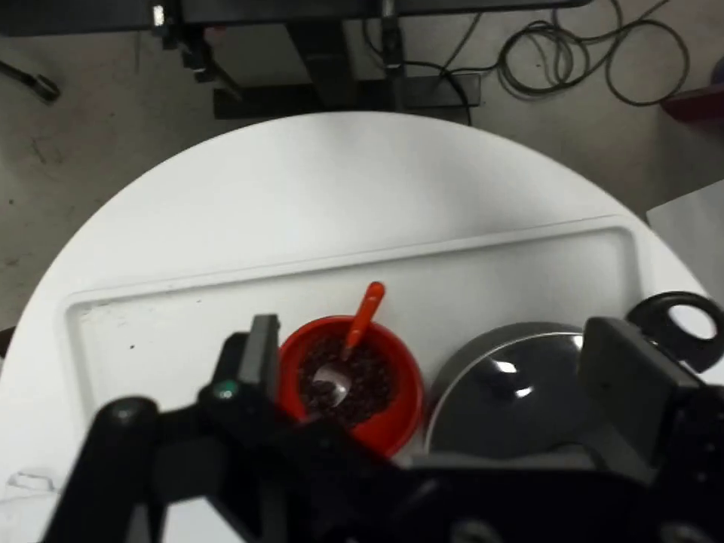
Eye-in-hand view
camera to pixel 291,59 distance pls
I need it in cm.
137.1 centimetres or so.

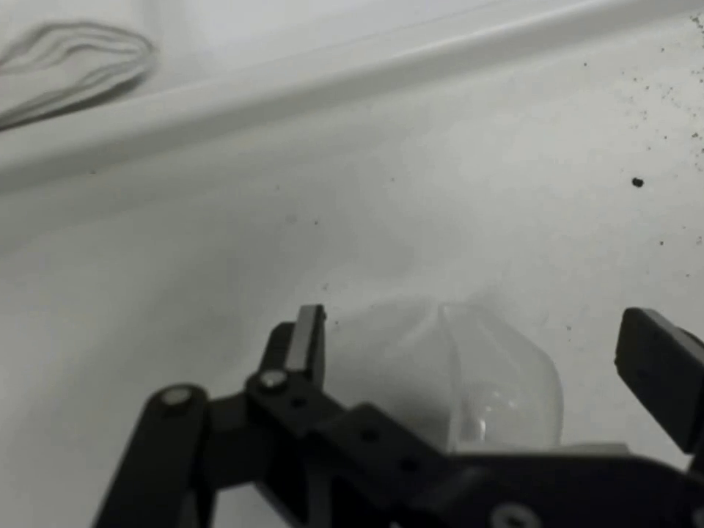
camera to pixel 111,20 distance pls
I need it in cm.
17.6 centimetres or so.

